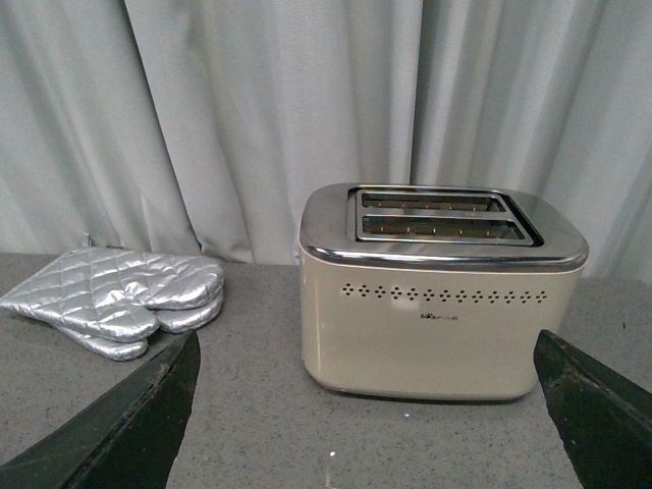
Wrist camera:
The beige toaster width?
(A) 388 mm
(B) 231 mm
(B) 231 mm
Camera-to-beige toaster range?
(A) 331 mm
(B) 643 mm
(C) 1249 mm
(D) 2424 mm
(A) 331 mm
